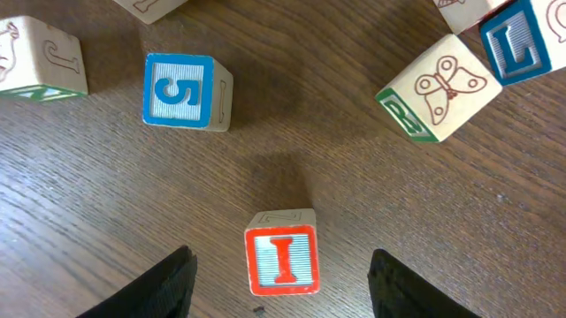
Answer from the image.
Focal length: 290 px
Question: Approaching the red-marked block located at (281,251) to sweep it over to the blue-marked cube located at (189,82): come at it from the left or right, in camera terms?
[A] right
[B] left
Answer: A

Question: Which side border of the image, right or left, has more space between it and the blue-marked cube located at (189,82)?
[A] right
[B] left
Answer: A

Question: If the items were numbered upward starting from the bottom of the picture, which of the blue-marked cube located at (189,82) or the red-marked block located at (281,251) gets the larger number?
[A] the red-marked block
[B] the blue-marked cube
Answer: B

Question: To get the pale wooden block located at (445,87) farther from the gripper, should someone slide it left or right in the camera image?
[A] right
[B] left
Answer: A

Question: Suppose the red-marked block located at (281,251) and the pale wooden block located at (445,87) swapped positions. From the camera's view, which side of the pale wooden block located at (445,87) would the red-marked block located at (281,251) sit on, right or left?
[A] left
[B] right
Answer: B

